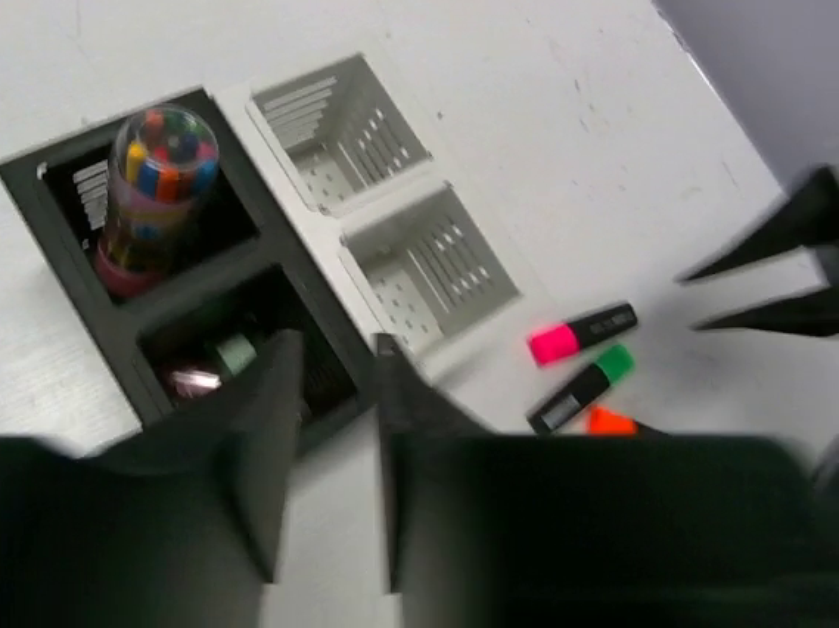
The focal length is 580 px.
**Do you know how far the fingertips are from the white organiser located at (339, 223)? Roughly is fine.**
Something like 6 inches.

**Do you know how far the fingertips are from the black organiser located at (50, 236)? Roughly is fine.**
Something like 7 inches.

